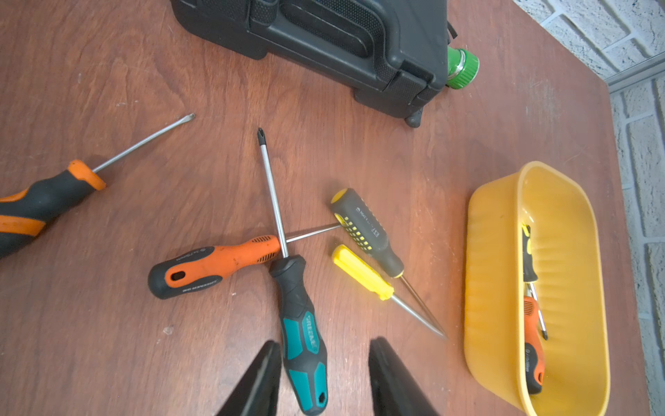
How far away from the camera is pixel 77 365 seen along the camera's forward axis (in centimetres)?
14.0

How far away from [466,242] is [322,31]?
27.0cm

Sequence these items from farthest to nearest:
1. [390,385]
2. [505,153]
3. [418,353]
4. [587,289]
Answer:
[505,153], [587,289], [418,353], [390,385]

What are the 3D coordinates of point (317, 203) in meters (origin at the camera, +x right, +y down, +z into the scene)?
(-0.009, -0.009, 0.217)

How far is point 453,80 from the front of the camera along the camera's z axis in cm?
29.1

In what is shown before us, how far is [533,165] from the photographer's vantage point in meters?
0.252

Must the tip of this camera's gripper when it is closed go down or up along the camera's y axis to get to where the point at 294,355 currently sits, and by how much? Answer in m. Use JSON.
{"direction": "down", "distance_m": 0.042}

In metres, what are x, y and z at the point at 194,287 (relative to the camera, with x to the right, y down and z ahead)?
(-0.086, 0.044, 0.151)

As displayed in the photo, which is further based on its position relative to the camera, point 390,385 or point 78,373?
point 78,373

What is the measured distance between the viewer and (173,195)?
0.562 feet

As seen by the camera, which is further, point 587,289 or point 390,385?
point 587,289

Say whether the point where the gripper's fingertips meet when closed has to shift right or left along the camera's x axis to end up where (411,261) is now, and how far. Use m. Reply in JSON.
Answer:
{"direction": "right", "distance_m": 0.091}

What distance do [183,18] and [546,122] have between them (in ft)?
1.811

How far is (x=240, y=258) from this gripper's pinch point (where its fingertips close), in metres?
0.097

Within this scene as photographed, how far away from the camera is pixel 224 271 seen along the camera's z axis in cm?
16.0

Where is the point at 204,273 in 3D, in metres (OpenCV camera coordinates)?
(-0.080, 0.036, 0.151)

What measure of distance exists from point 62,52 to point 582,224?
53.9 cm

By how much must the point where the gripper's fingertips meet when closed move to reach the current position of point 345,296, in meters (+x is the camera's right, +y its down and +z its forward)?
(0.017, 0.021, 0.121)

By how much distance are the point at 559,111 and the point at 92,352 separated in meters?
0.704

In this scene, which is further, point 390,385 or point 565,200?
point 565,200

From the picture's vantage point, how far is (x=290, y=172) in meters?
0.210

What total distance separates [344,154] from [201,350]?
0.637ft

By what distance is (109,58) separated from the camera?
167mm

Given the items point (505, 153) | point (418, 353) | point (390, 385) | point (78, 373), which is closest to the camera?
point (390, 385)

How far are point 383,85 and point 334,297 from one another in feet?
0.613

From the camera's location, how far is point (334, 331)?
208mm

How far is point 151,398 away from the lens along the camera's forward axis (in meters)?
0.152
